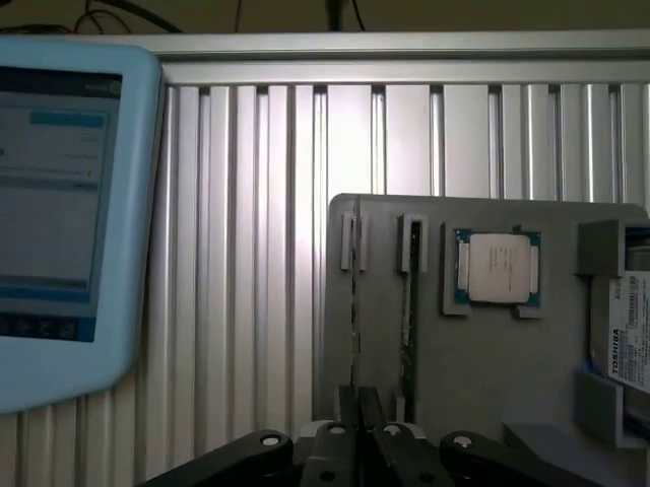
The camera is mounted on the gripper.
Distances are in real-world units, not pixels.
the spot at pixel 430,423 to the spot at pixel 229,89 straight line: 26.0 cm.
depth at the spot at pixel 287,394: 26.6 cm.
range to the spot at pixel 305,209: 27.0 cm.
